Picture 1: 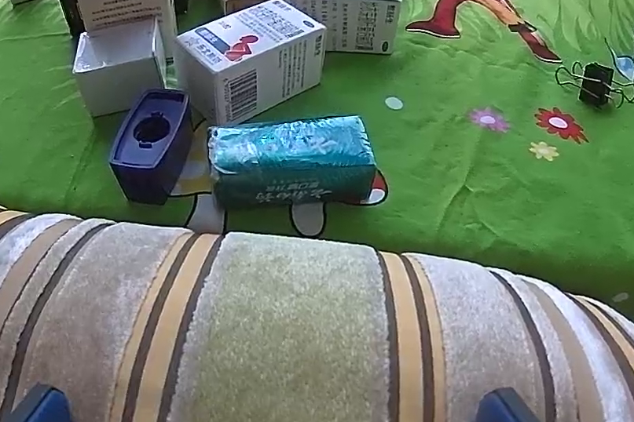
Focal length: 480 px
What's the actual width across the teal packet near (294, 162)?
3.5 centimetres
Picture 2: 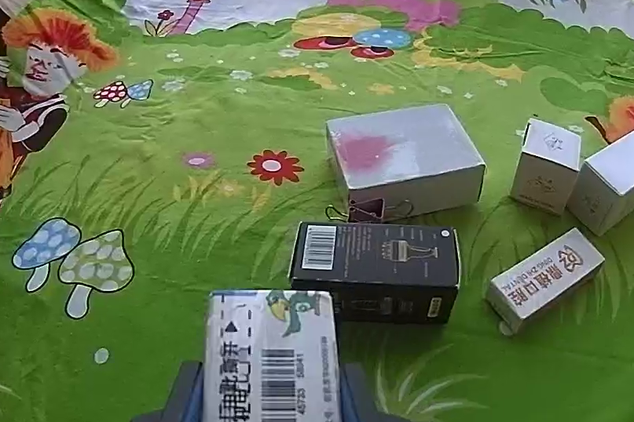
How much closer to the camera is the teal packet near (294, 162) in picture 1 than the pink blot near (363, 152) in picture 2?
9.2 centimetres
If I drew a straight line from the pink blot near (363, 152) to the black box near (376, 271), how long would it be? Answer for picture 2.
9.0 centimetres
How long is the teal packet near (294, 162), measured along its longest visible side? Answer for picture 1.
6.8 centimetres
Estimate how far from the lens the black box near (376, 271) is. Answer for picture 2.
23.1 centimetres
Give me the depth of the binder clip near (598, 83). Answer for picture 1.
24.9 centimetres
